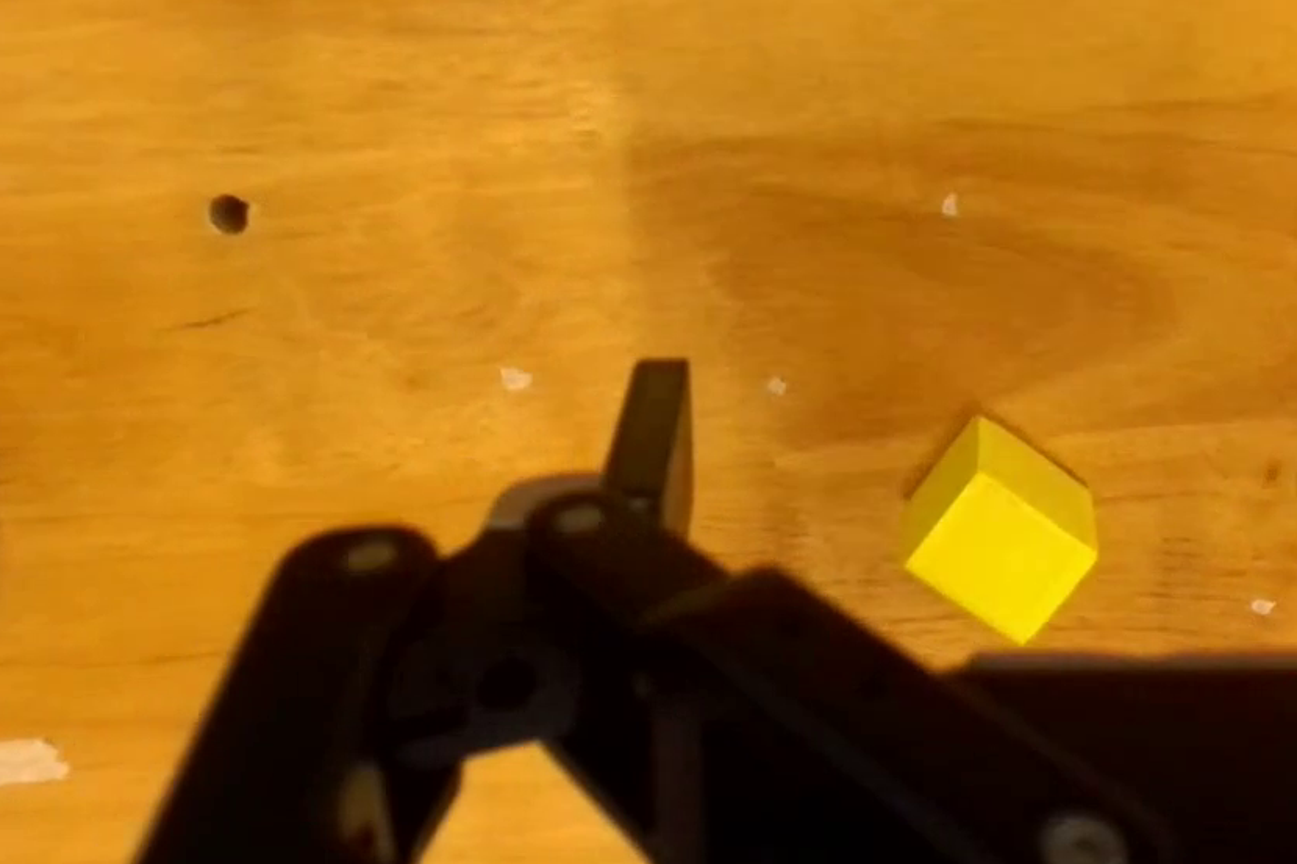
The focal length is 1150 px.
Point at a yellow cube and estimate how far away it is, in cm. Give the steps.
Location: (1000, 535)
Edge pixels: (925, 475), (1075, 587)
Size in pixels = √((1075 - 925)² + (587 - 475)²) = 187 px
Real size ≈ 4.1 cm
Depth = focal length × real size / size in pixels = 1150 × 4.1 / 187 = 25.2 cm
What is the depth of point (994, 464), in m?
0.251
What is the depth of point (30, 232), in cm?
26.9
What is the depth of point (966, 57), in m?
0.251
